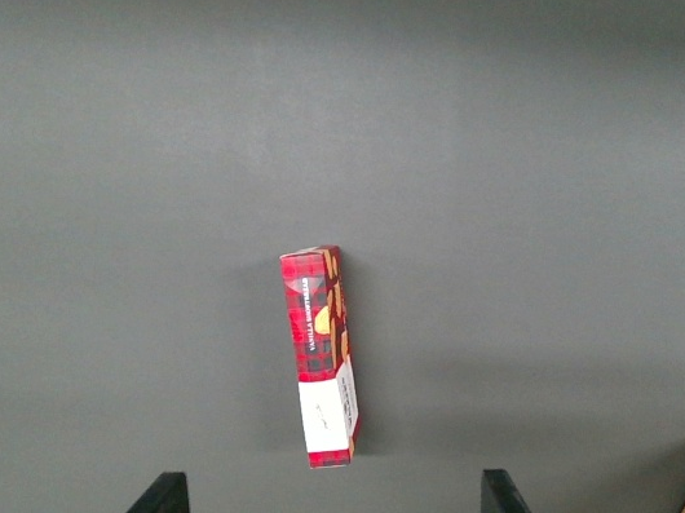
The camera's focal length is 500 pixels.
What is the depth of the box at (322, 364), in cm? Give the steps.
True span ≈ 20.0 cm
Edge pixels: (309, 249), (334, 465)
Apparent span = √((334 − 309)² + (465 − 249)²) = 217 px
Distance = focal length × true span ÷ apparent span = 500 × 20.0 ÷ 217 = 46.1 cm
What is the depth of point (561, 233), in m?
0.539
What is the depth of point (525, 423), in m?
0.576
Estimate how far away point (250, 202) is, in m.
0.550
